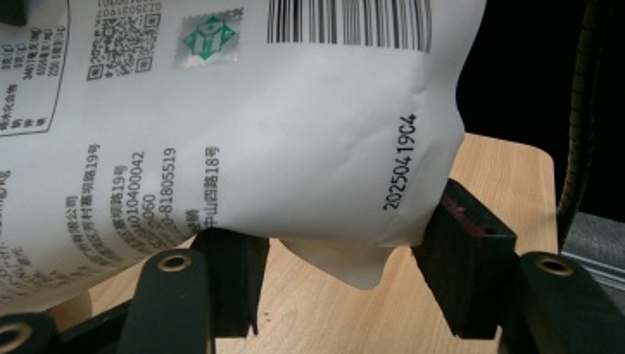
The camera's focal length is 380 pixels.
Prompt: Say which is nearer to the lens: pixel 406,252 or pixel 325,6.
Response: pixel 325,6

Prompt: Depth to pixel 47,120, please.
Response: 76 millimetres

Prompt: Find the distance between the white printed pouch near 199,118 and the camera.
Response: 71 millimetres

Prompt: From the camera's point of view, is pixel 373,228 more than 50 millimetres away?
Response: yes

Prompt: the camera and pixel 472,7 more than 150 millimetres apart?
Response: no

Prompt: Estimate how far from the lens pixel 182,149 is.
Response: 70 millimetres

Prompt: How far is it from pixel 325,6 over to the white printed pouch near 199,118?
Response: 32 millimetres

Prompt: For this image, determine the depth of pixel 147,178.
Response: 70 millimetres

